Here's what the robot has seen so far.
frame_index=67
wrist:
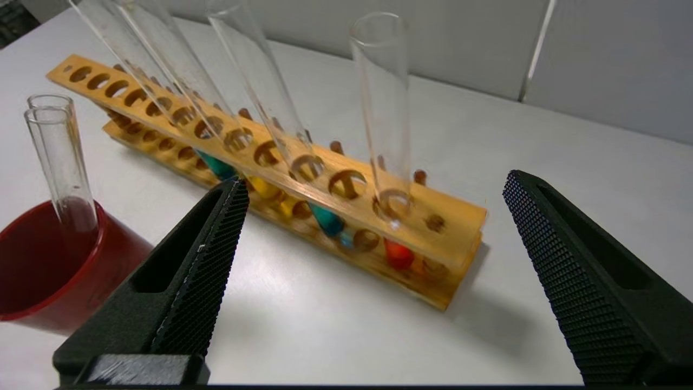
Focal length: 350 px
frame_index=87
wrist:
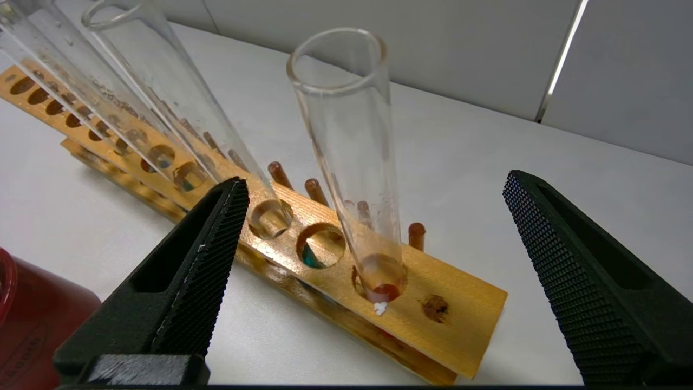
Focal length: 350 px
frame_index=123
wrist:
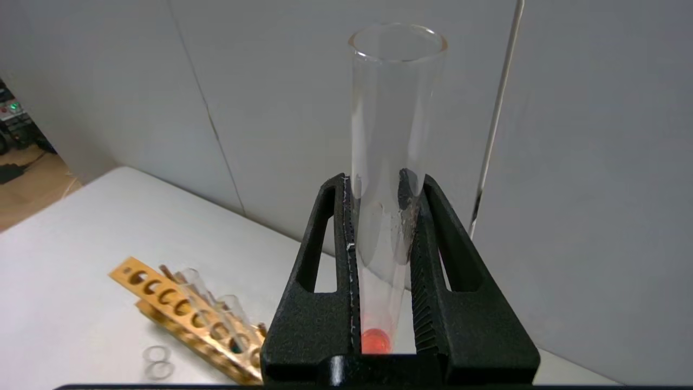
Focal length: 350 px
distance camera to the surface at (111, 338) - 19.0 inches
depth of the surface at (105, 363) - 17.9 inches
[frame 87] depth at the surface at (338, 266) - 5.9 inches
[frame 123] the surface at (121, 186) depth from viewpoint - 30.3 inches
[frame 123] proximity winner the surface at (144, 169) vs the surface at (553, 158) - the surface at (553, 158)
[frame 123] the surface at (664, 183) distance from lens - 10.0 inches
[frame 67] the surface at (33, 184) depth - 15.0 inches
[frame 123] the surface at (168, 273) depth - 18.7 inches
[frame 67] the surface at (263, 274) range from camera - 10.9 inches
